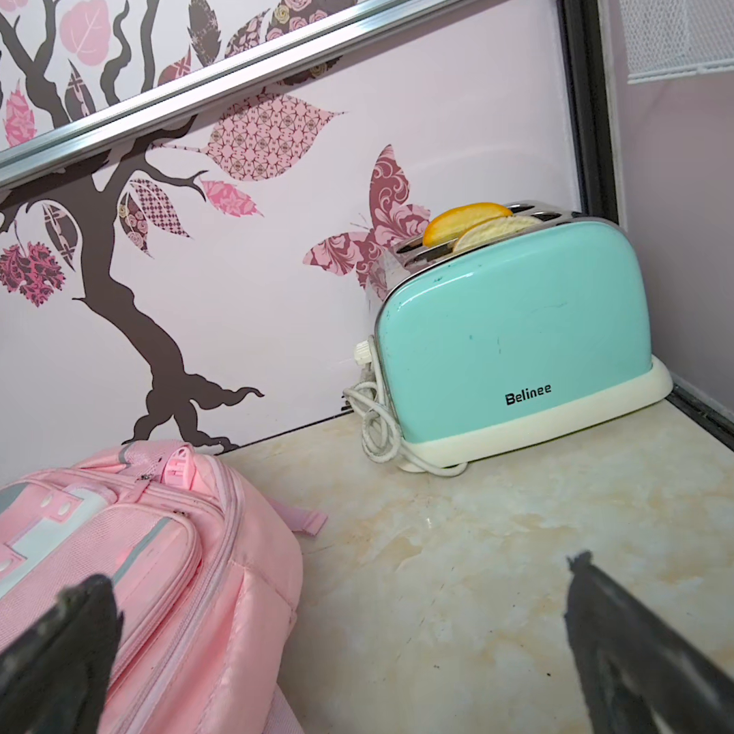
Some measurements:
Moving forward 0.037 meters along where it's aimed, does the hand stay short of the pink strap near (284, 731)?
yes

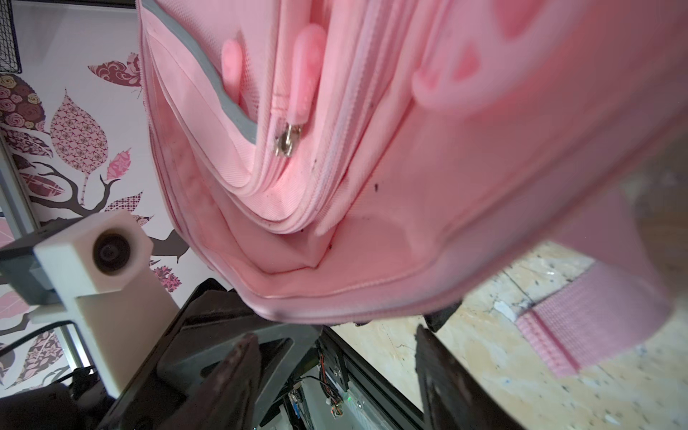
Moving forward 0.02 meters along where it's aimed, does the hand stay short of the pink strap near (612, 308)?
no

